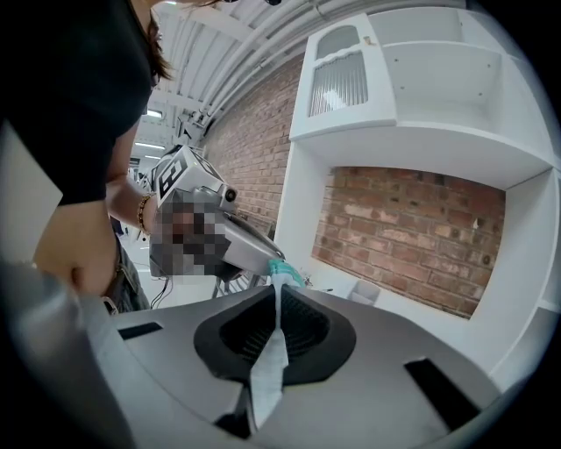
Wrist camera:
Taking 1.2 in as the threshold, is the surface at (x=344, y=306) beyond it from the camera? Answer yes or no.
yes

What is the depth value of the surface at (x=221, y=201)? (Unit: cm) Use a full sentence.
The camera sees the surface at (x=221, y=201) at a depth of 16.6 cm.

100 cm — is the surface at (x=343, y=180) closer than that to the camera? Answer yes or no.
yes

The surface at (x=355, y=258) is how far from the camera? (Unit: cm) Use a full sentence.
From the viewpoint of this photo, the surface at (x=355, y=258) is 52.1 cm away.

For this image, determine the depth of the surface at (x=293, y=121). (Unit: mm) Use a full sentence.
The camera is separated from the surface at (x=293, y=121) by 366 mm.

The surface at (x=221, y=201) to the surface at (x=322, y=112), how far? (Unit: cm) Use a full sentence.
The surface at (x=221, y=201) and the surface at (x=322, y=112) sit about 36.7 cm from each other.

